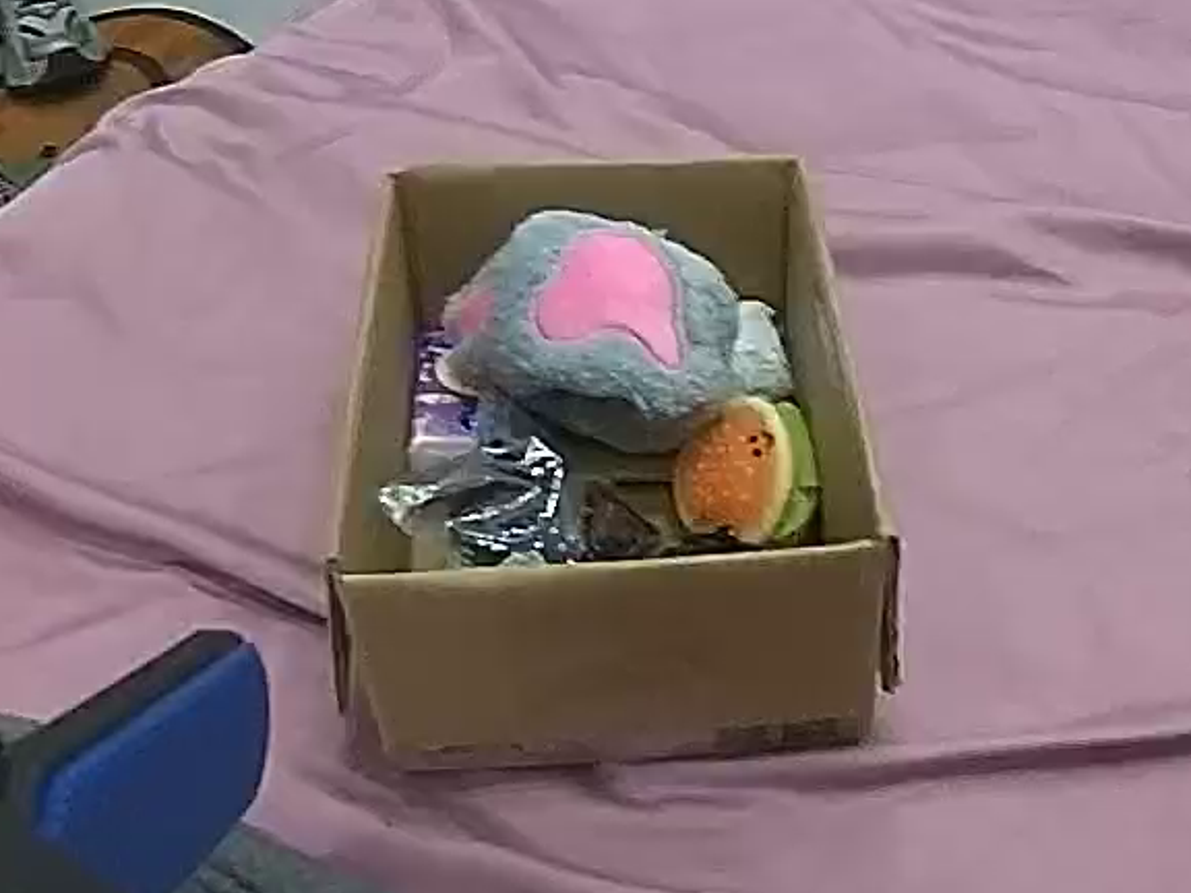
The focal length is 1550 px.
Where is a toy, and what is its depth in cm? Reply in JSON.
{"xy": [590, 321], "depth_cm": 47.3}
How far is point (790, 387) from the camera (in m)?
0.536
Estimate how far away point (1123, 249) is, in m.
0.623
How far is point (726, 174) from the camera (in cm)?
52.4
